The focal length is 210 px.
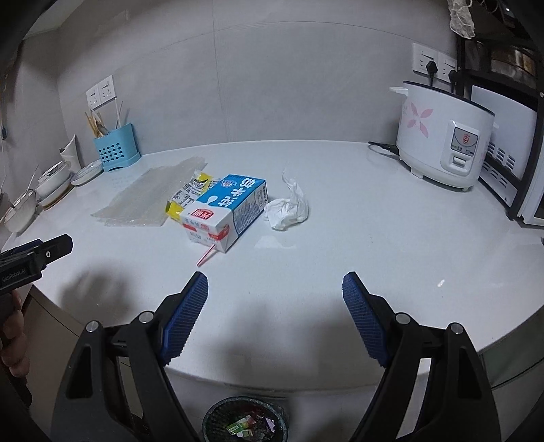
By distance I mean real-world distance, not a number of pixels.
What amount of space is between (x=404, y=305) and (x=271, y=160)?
36.9 centimetres

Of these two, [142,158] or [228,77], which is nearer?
[228,77]

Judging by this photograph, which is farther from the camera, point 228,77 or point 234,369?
point 228,77

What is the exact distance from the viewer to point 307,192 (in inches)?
12.98

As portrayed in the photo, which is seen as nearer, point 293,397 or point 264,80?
point 293,397

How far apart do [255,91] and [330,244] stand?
1.429 feet

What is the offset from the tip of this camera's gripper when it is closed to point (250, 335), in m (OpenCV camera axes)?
(-0.024, 0.062, 0.032)

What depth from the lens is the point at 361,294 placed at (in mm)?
89

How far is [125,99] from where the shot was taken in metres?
0.45

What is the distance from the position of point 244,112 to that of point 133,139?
385 mm

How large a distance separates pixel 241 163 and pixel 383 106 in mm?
399

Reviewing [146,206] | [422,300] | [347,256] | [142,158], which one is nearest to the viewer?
[422,300]

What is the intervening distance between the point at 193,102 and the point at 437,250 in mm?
633

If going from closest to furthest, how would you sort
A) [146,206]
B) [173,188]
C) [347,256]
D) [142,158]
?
[347,256], [146,206], [173,188], [142,158]

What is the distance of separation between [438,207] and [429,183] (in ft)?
0.29

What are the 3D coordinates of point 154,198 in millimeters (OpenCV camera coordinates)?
(-235, -44, 350)

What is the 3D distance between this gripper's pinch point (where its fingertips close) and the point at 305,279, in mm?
83

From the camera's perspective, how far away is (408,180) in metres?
0.36

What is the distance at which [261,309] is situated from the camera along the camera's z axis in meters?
0.18

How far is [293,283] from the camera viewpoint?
0.20 m

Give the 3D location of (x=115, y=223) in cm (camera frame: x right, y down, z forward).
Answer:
(-29.4, 0.4, 29.7)

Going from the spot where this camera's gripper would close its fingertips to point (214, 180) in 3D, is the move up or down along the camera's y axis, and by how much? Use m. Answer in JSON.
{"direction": "up", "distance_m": 0.100}

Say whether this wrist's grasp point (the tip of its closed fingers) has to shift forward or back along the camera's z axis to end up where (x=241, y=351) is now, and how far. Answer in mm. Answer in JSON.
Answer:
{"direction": "forward", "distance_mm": 21}

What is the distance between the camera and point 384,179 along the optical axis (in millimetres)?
359

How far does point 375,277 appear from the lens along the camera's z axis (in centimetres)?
19.8

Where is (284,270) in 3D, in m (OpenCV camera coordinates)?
(0.007, 0.051, 0.216)

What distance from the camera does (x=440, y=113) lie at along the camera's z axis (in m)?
0.25
